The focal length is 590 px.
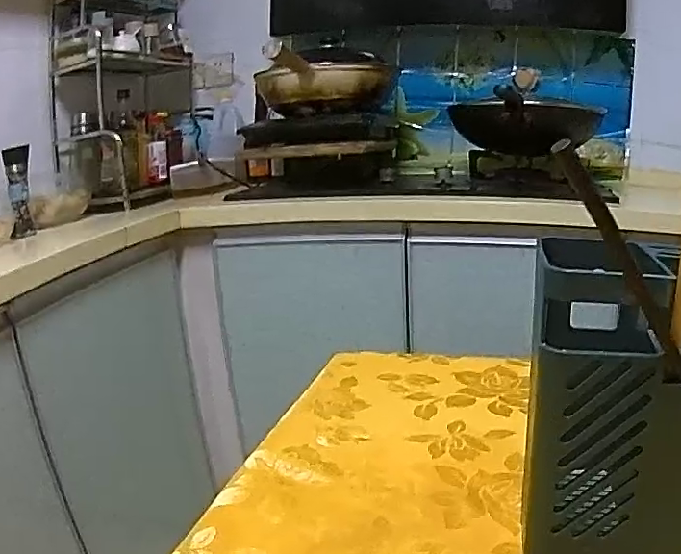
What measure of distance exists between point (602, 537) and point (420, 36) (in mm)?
1398

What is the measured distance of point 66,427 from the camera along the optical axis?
793 mm

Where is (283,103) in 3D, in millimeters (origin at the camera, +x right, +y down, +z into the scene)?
(-130, -367, 1214)

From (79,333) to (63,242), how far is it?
0.149 meters

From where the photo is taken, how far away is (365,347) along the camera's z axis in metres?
1.058

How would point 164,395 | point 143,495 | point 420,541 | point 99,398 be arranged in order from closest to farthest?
point 420,541 < point 99,398 < point 143,495 < point 164,395

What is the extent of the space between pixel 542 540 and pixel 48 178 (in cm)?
130.7

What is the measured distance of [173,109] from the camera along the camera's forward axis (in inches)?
61.63

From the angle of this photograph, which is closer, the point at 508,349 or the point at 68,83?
the point at 508,349

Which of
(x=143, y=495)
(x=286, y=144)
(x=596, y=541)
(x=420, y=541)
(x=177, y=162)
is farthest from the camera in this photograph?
(x=177, y=162)

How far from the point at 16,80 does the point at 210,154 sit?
21.70 inches

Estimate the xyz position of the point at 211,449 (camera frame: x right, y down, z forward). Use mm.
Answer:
(-287, 356, 1220)

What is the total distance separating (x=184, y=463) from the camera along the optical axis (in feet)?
3.668

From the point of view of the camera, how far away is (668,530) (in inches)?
9.56

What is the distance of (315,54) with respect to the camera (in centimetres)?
119.1

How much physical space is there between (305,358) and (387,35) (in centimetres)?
87.0

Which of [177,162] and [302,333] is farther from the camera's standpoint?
[177,162]

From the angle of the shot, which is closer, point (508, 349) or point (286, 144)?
point (508, 349)

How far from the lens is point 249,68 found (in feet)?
5.143

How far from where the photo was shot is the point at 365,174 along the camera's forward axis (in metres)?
1.174

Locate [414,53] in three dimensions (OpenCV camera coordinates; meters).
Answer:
(0.162, -0.580, 1.445)

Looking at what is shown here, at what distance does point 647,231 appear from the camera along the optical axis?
34.40 inches

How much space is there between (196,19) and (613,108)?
1.149 m
